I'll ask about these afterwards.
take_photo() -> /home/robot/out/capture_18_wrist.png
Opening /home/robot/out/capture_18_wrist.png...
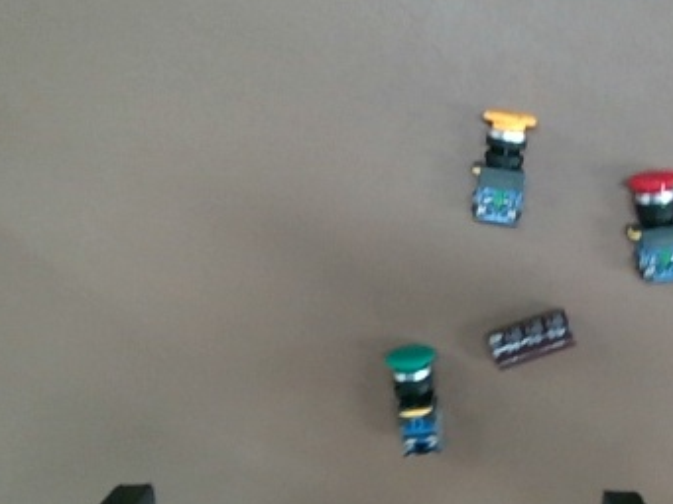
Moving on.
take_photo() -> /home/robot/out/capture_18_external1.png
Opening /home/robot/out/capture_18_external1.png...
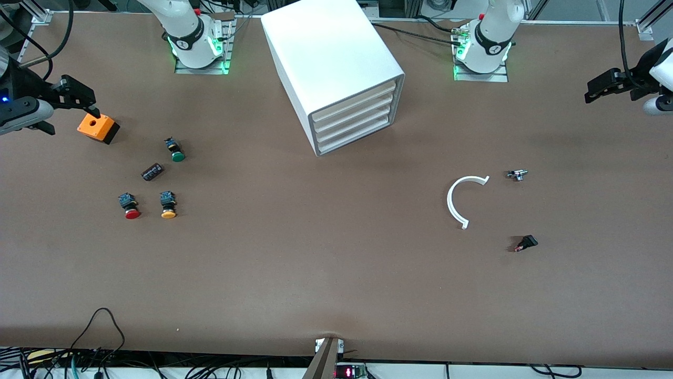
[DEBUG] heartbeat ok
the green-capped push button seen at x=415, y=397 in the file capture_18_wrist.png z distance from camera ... 57 centimeters.
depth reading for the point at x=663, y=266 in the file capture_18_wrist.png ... 52 centimeters.
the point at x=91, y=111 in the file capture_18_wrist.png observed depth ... 61 centimeters.
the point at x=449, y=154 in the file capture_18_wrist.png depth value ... 57 centimeters.
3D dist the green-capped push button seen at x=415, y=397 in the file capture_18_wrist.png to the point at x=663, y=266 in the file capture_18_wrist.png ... 21 centimeters.
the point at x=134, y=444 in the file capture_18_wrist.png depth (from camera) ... 66 centimeters.
